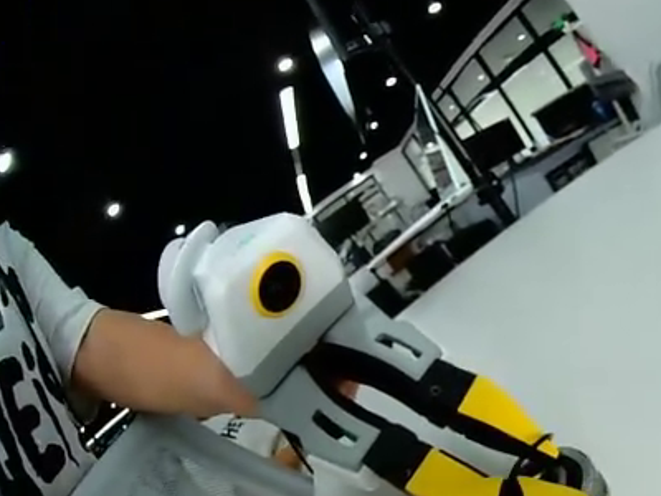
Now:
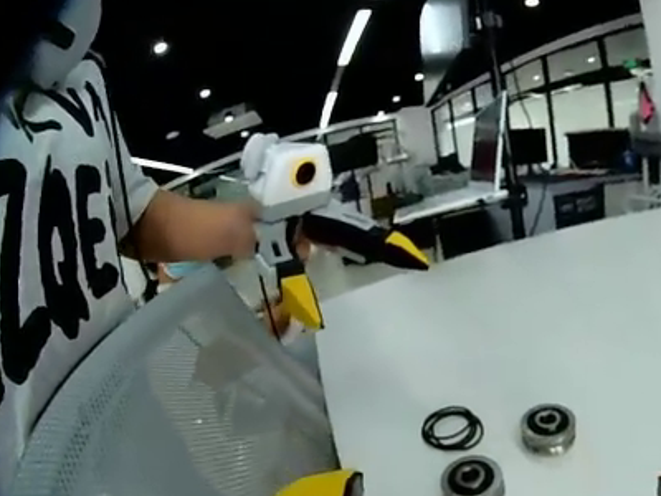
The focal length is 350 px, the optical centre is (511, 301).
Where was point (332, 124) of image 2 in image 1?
[317, 205]
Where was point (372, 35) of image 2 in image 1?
[307, 108]
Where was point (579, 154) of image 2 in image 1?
[552, 127]
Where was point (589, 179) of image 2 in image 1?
[570, 144]
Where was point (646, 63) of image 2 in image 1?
[573, 16]
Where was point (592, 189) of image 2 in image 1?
[578, 152]
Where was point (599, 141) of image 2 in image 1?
[564, 106]
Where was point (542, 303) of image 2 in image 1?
[537, 286]
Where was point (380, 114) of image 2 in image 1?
[357, 176]
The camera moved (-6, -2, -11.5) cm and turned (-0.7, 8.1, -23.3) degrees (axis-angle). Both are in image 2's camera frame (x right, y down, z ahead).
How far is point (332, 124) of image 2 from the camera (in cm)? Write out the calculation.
Match in image 1: (317, 205)
Lens distortion: too large to triangulate
Depth by eye ~ 386.0 cm
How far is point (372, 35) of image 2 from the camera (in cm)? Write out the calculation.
Match in image 1: (307, 108)
Lens distortion: too large to triangulate
Depth by eye ~ 233.0 cm
